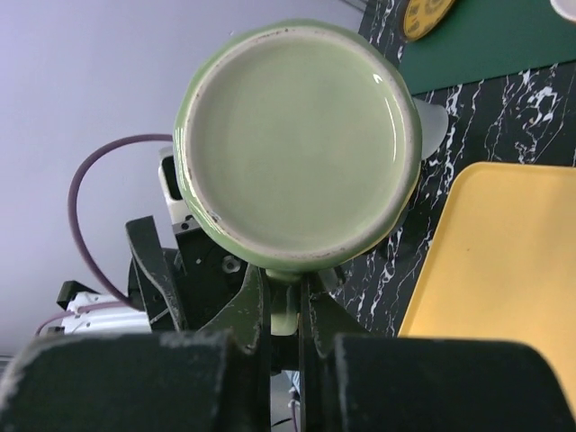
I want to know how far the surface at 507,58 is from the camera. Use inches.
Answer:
about 16.5 in
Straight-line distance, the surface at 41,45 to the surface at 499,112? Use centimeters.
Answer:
about 80.4 cm
